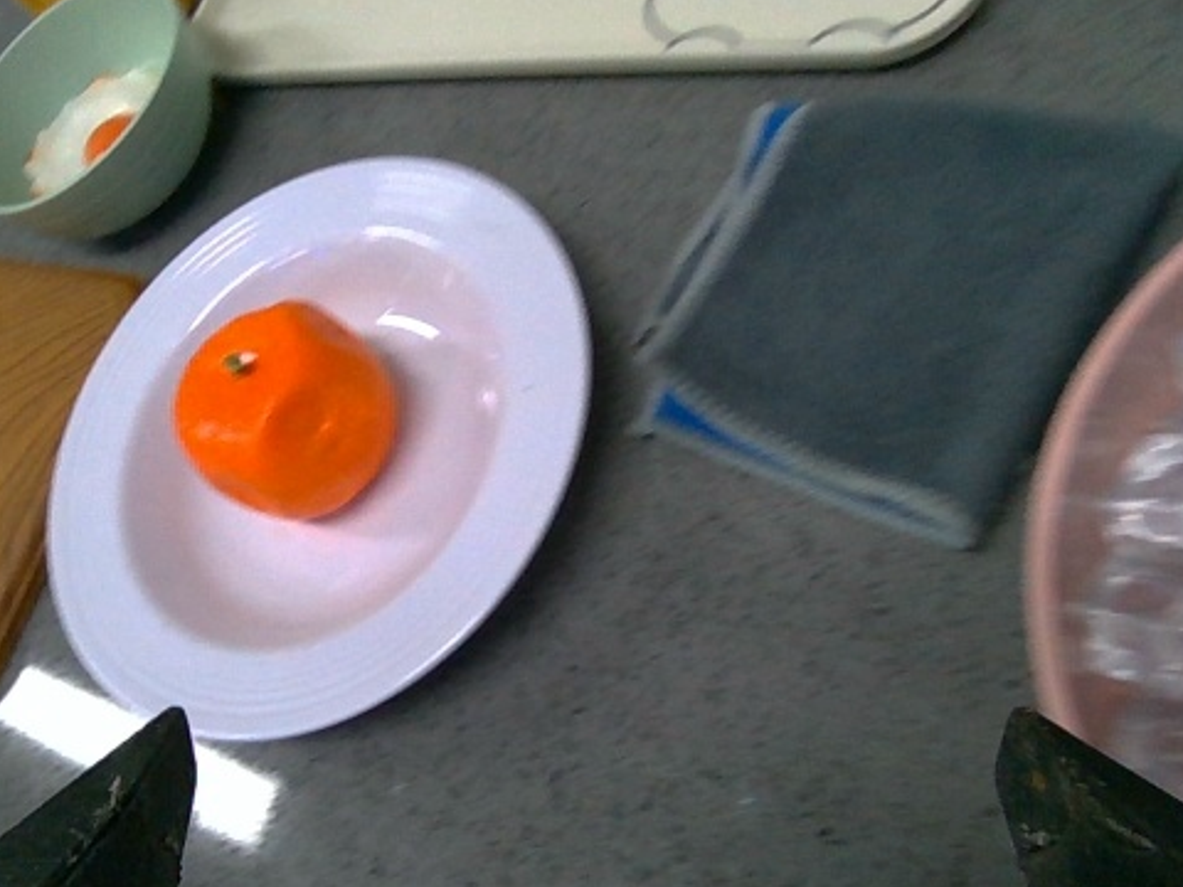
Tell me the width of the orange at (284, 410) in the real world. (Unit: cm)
7.5 centimetres.
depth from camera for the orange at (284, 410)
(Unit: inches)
12.6 inches.
